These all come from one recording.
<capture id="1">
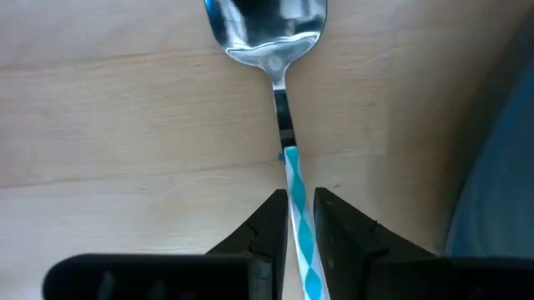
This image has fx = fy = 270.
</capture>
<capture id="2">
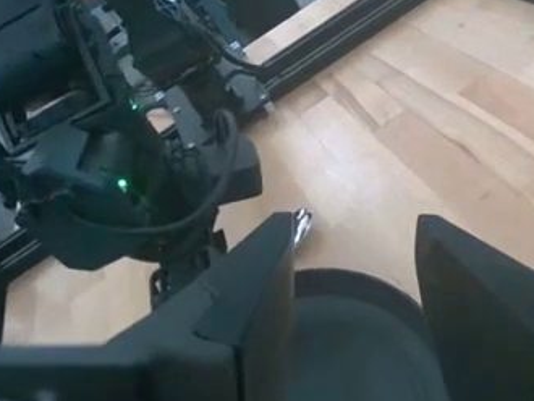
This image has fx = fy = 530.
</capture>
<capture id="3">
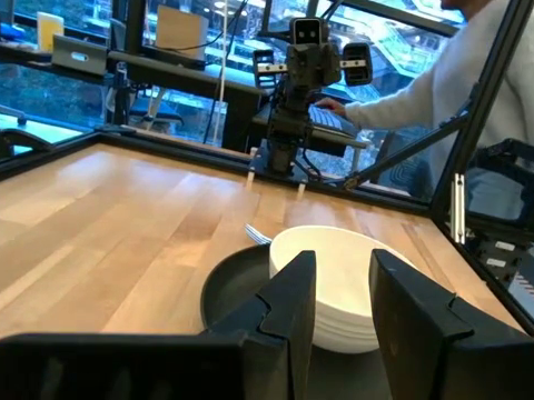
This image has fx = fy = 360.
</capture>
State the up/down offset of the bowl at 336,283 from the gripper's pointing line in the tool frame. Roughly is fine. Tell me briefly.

Around 6 inches down, I think.

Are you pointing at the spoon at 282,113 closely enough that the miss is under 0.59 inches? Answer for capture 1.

No

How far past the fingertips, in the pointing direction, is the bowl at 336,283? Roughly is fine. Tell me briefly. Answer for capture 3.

About 9 inches, forward only.

